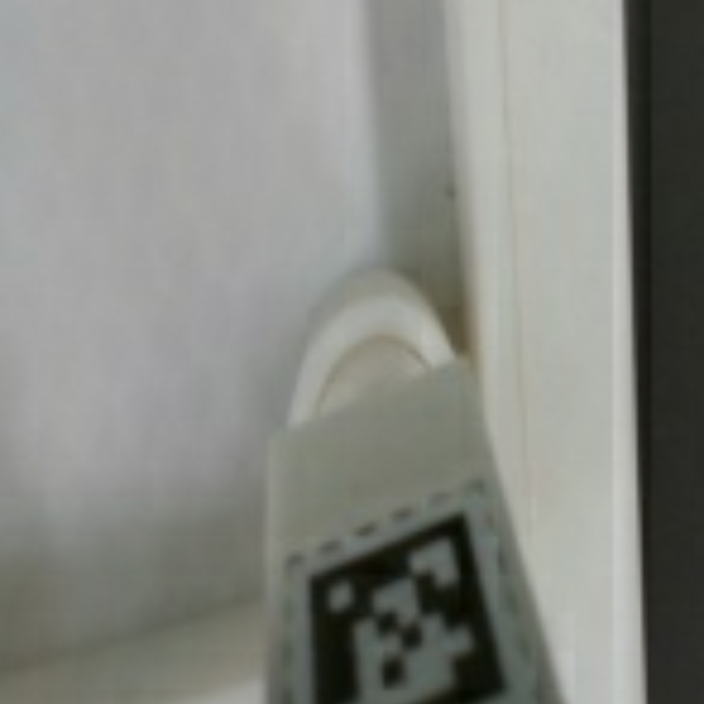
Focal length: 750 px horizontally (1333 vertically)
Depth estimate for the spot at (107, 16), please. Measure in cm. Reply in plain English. Looking through the camera, the spot at (107, 16) is about 14.5 centimeters away.
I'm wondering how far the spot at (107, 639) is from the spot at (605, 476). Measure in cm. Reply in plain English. distance from the spot at (605, 476) to the spot at (107, 639) is roughly 10.0 centimeters
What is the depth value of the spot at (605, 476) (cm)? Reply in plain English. The distance between the lens and the spot at (605, 476) is 13.0 centimeters.
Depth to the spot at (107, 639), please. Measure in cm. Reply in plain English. Along the camera's viewing axis, the spot at (107, 639) is 15.7 centimeters out.
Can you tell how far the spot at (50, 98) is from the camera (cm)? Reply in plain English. Along the camera's viewing axis, the spot at (50, 98) is 14.6 centimeters out.
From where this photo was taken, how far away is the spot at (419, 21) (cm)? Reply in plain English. The spot at (419, 21) is at a depth of 14.6 centimeters.
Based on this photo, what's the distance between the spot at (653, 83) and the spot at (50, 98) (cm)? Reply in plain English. The segment joining the spot at (653, 83) and the spot at (50, 98) has a length of 11.7 centimeters.
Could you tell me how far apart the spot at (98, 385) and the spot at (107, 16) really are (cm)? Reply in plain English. The segment joining the spot at (98, 385) and the spot at (107, 16) has a length of 3.9 centimeters.
